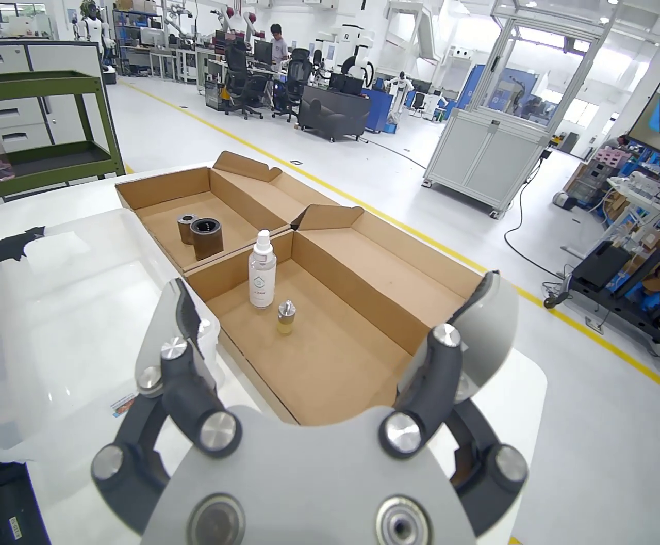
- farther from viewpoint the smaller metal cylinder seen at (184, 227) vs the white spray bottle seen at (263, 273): The smaller metal cylinder.
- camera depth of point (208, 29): 4.51 m.
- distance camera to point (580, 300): 1.62 m.
